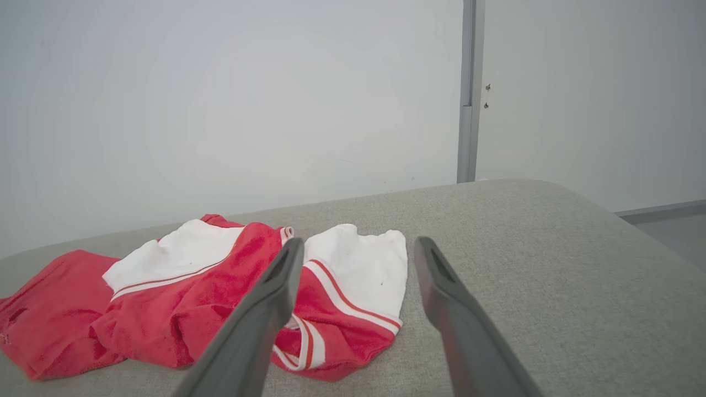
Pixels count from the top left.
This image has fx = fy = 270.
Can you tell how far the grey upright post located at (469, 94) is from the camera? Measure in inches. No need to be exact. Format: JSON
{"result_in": 24}
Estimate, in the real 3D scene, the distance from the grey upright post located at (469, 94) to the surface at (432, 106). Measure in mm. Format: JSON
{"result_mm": 116}
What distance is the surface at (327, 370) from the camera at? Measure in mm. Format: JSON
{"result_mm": 183}
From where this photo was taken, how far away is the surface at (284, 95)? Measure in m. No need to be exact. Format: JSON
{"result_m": 0.52}
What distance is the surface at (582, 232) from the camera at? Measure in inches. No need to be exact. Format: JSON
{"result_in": 12}
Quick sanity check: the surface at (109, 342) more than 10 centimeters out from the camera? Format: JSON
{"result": true}
